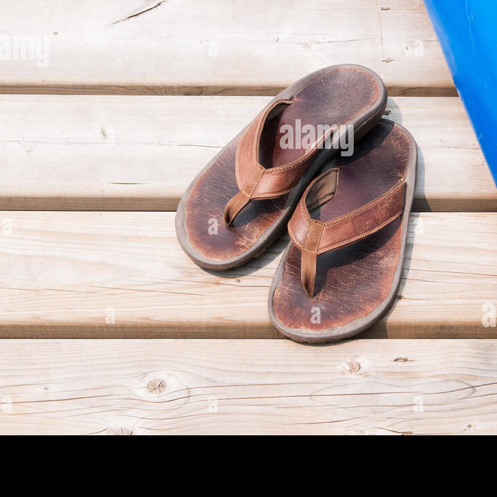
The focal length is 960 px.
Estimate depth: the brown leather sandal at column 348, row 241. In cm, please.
114.9 centimetres
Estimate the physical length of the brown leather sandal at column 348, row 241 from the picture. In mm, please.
290 millimetres
